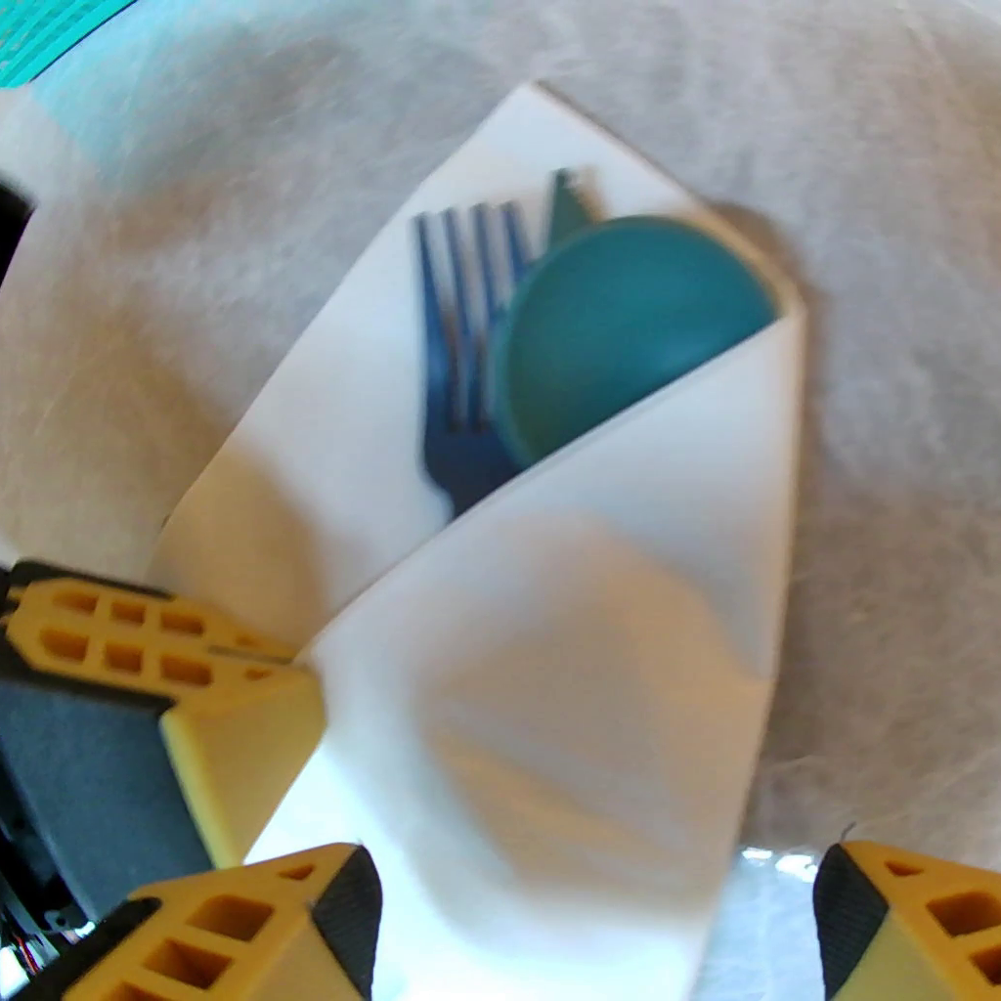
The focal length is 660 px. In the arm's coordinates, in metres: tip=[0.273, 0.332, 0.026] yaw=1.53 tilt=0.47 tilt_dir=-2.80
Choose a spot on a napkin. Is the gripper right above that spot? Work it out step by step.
Napkin: pixel (551, 675)
Where the gripper would land: (614, 826)
Error right in the picture ~ -0.010 m
Error up in the picture ~ 0.027 m
Picture right, in the arm's axes = (cos(yaw), sin(yaw)) = (cos(1.53), sin(1.53)) = (0.041, 0.999)
Picture up, in the arm's axes = (-sin(yaw), cos(yaw)) = (-0.999, 0.041)
Move = error right * picture right + error up * picture up = -0.010 * (0.041, 0.999) + 0.027 * (-0.999, 0.041) = (-0.027, -0.009) m
Target = tip + move = (0.273, 0.332) + (-0.027, -0.009) = (0.246, 0.323) m
Length of the move = sqrt((-0.027)**2 + (-0.009)**2) = 0.028 m
Lined up (within 0.02 m)? 0.028 >= 0.02, so no
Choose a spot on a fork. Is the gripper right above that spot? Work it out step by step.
Fork: pixel (469, 460)
Where the gripper would land: (614, 826)
Error right in the picture ~ -0.026 m
Error up in the picture ~ 0.061 m
Picture right, in the arm's axes = (cos(yaw), sin(yaw)) = (cos(1.53), sin(1.53)) = (0.041, 0.999)
Picture up, in the arm's axes = (-sin(yaw), cos(yaw)) = (-0.999, 0.041)
Move = error right * picture right + error up * picture up = -0.026 * (0.041, 0.999) + 0.061 * (-0.999, 0.041) = (-0.062, -0.023) m
Target = tip + move = (0.273, 0.332) + (-0.062, -0.023) = (0.211, 0.309) m
Length of the move = sqrt((-0.062)**2 + (-0.023)**2) = 0.066 m
Lined up (within 0.02 m)? 0.066 >= 0.02, so no
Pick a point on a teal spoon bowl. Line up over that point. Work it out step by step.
Teal spoon bowl: pixel (634, 300)
Where the gripper would land: (614, 826)
Error right in the picture ~ 0.005 m
Error up in the picture ~ 0.083 m
Picture right, in the arm's axes = (cos(yaw), sin(yaw)) = (cos(1.53), sin(1.53)) = (0.041, 0.999)
Picture up, in the arm's axes = (-sin(yaw), cos(yaw)) = (-0.999, 0.041)
Move = error right * picture right + error up * picture up = 0.005 * (0.041, 0.999) + 0.083 * (-0.999, 0.041) = (-0.083, 0.008) m
Target = tip + move = (0.273, 0.332) + (-0.083, 0.008) = (0.190, 0.340) m
Length of the move = sqrt((-0.083)**2 + 0.008**2) = 0.083 m
Lined up before moving (within 0.02 m)? 0.083 >= 0.02, so no
